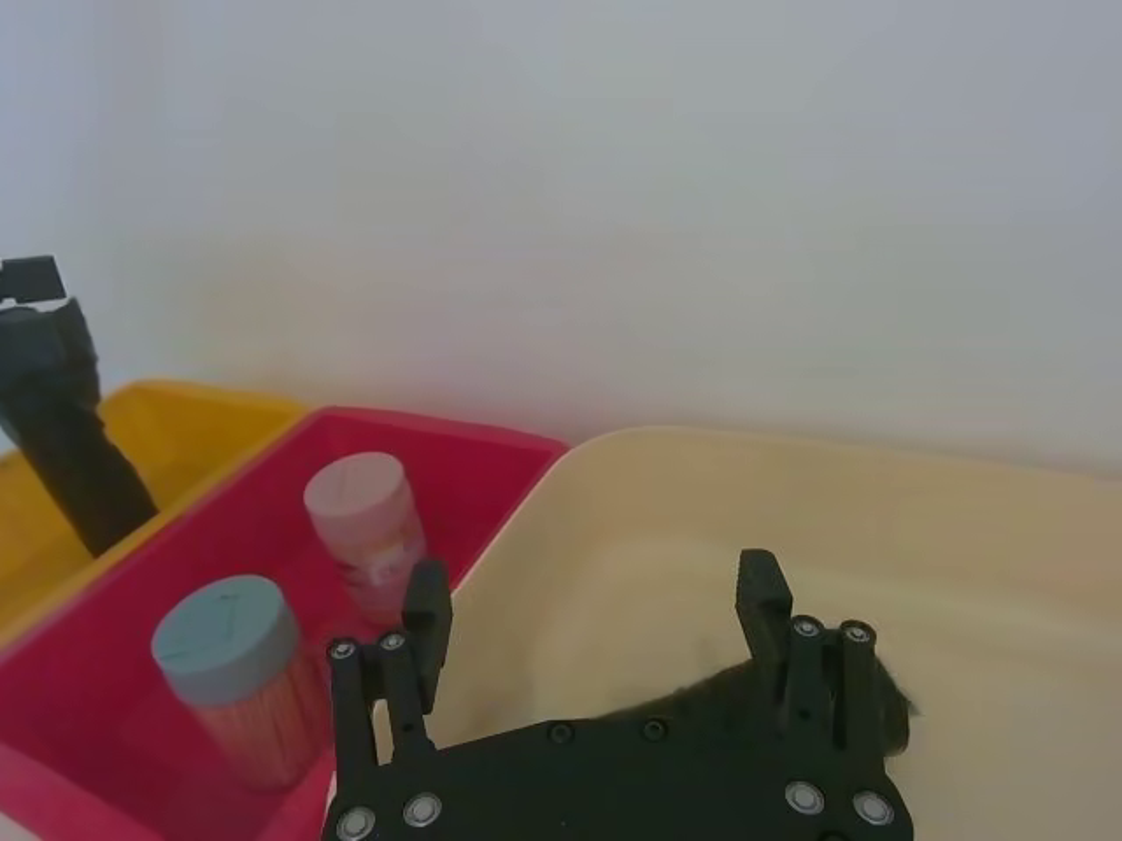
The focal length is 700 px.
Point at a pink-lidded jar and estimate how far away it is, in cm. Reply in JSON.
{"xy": [360, 507], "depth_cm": 32.4}
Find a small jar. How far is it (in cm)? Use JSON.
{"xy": [228, 652], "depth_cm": 25.7}
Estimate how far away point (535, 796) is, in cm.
10.1
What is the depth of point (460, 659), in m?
0.280
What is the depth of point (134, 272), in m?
0.523
